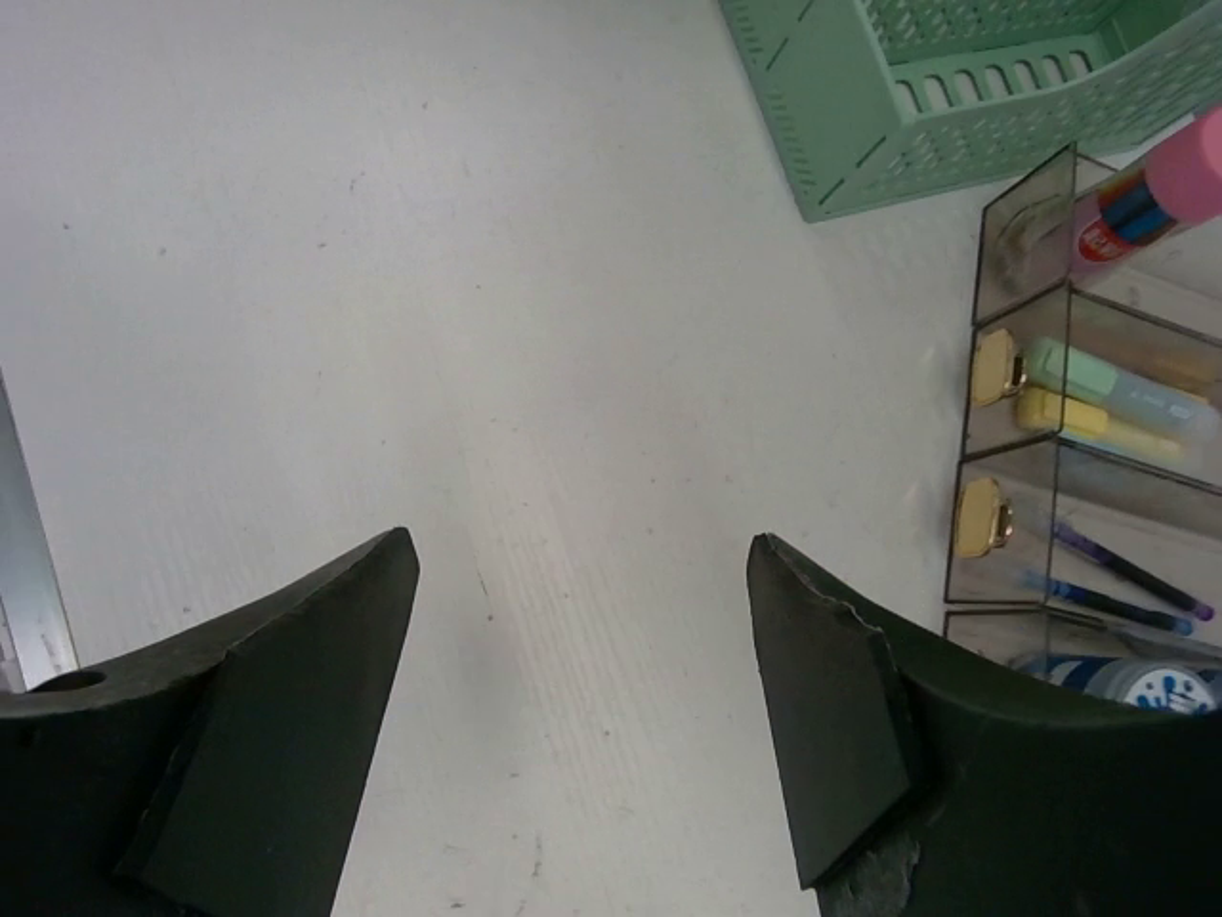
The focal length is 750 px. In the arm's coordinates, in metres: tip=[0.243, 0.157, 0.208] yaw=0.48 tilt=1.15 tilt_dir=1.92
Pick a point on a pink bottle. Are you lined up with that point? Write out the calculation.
Pink bottle: at (1169, 191)
Spot straight below the gripper: (477, 605)
Error right in the image ≈ 0.286 m
Error up in the image ≈ 0.185 m
Image right, in the arm's axes = (cos(yaw), sin(yaw)) = (cos(0.48), sin(0.48)) = (0.887, 0.462)
Image up, in the arm's axes = (-sin(yaw), cos(yaw)) = (-0.462, 0.887)
Move = error right * image right + error up * image up = 0.286 * (0.887, 0.462) + 0.185 * (-0.462, 0.887) = (0.168, 0.296) m
Target = tip + move = (0.243, 0.157) + (0.168, 0.296) = (0.411, 0.453) m
Length of the move = sqrt(0.168^2 + 0.296^2) = 0.340 m
Lined up (within 0.02 m)? 0.340 >= 0.02, so no
